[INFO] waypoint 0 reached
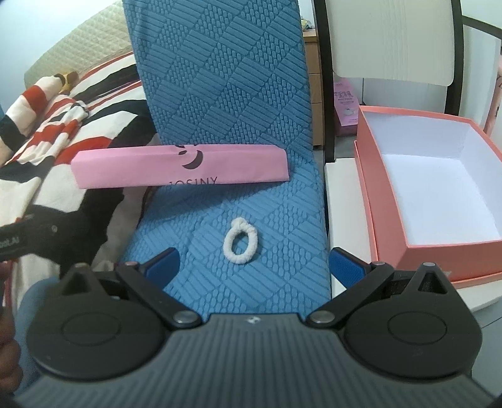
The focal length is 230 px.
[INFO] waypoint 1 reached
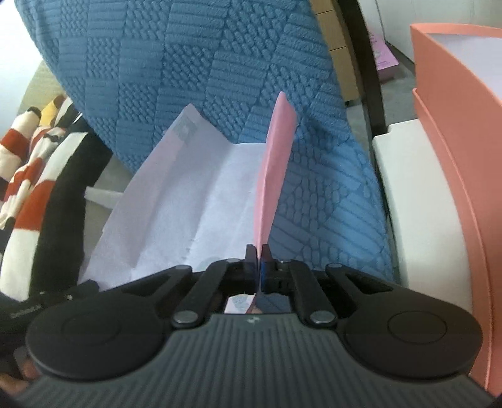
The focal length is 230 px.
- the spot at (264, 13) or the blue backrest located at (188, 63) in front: the spot at (264, 13)
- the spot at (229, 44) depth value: 8 inches
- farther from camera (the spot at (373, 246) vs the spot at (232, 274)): the spot at (373, 246)
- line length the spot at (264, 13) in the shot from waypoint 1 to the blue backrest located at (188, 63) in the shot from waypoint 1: 4 inches
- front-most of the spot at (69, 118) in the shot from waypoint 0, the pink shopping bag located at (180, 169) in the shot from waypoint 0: the pink shopping bag located at (180, 169) in the shot from waypoint 0
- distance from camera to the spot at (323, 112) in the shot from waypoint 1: 10 inches
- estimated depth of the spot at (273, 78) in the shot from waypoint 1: 9 inches
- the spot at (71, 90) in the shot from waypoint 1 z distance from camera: 9 inches
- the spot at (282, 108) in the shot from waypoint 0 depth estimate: 17 inches
